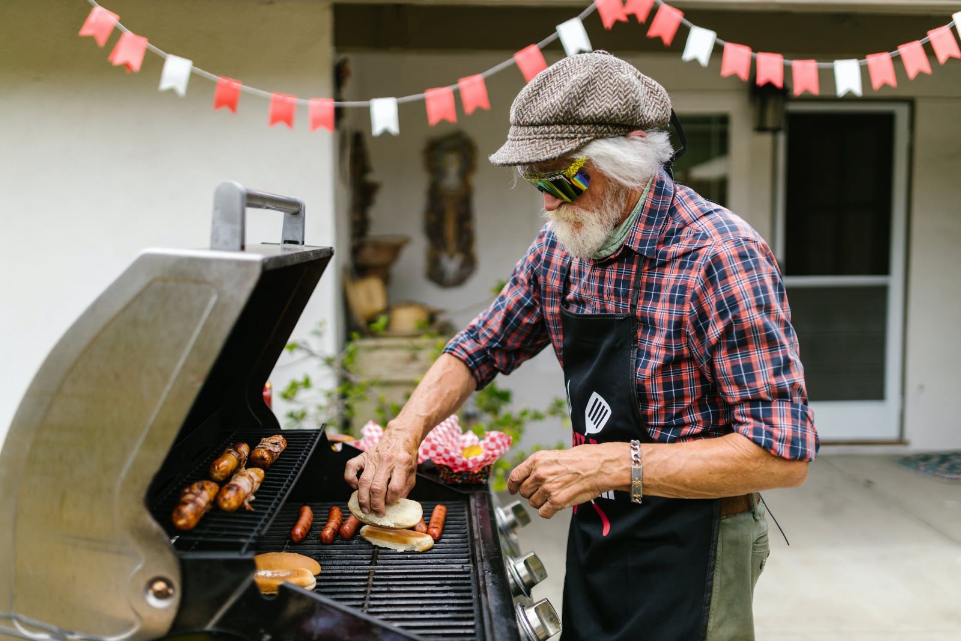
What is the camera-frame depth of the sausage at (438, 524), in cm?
203.1
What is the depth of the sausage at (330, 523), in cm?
198.9
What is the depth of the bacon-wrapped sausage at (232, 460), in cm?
169.3
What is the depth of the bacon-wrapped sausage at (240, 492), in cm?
152.6
